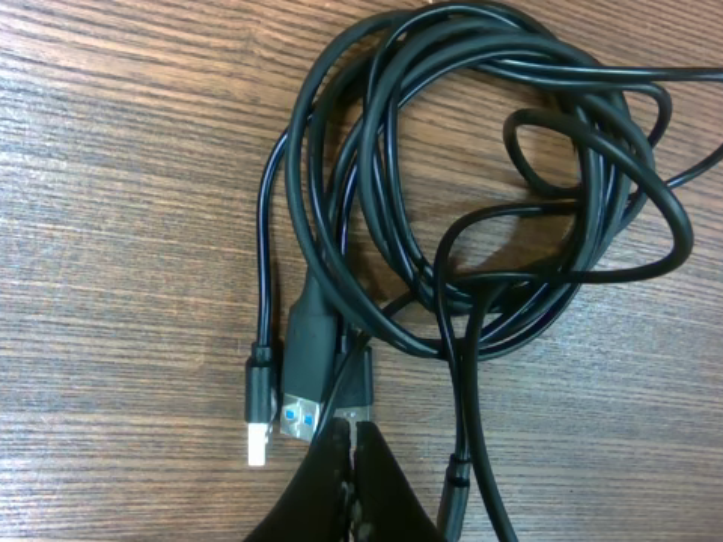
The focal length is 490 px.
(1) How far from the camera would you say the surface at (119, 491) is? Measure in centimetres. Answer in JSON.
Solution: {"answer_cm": 13.5}
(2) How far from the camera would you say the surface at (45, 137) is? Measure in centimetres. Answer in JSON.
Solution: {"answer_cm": 12.1}
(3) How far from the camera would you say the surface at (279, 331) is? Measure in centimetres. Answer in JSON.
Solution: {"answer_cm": 14.2}
